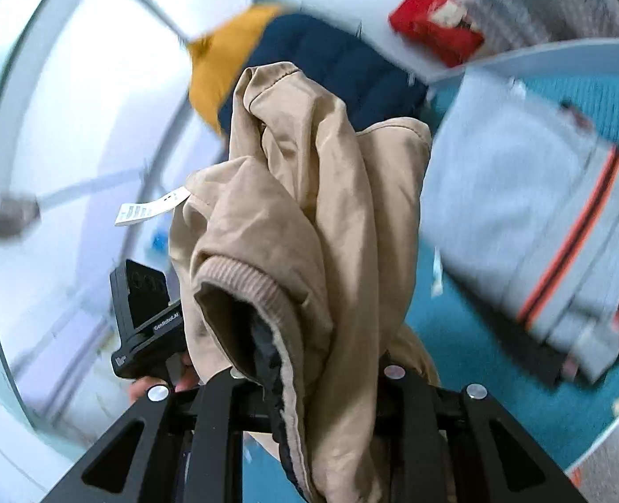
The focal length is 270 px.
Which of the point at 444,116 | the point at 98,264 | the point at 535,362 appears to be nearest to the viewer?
the point at 535,362

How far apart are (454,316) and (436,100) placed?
2.573ft

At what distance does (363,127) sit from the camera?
685mm

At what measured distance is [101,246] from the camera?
0.957 meters

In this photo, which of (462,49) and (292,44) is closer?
(292,44)

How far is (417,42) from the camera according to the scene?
33.09 inches

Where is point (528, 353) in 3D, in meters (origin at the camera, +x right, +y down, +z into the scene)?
(0.323, 0.151, 0.284)

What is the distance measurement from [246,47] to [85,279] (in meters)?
1.222

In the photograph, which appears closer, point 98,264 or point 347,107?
point 347,107

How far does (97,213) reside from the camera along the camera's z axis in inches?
35.50

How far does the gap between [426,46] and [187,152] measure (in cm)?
109.2

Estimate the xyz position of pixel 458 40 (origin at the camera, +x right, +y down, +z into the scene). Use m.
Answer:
(0.605, -0.869, 0.734)

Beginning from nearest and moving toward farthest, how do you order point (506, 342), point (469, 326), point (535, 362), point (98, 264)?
point (535, 362)
point (506, 342)
point (469, 326)
point (98, 264)

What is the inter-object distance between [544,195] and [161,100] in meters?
1.123

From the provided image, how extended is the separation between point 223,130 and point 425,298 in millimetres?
634

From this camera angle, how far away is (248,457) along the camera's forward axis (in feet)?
2.693

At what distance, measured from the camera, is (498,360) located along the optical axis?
1.087 feet

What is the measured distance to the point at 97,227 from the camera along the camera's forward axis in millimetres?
924

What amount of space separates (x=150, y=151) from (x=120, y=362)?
38.29 inches

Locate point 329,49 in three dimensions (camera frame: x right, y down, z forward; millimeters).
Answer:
(49, -526, 564)

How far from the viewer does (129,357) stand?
16.7 cm

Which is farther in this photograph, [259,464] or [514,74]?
[259,464]

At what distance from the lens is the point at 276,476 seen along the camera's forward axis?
656 mm
